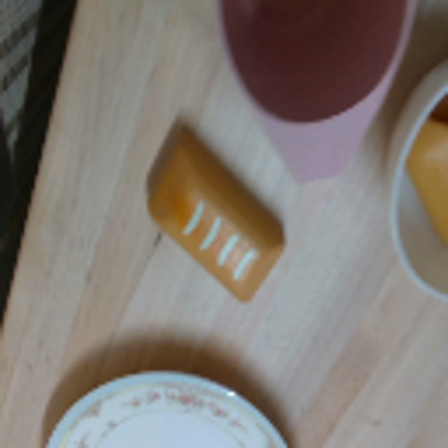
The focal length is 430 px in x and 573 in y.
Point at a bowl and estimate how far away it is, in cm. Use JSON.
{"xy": [148, 411], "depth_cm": 38.5}
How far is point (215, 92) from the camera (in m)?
0.286
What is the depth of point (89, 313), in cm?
36.4
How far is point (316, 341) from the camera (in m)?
0.366
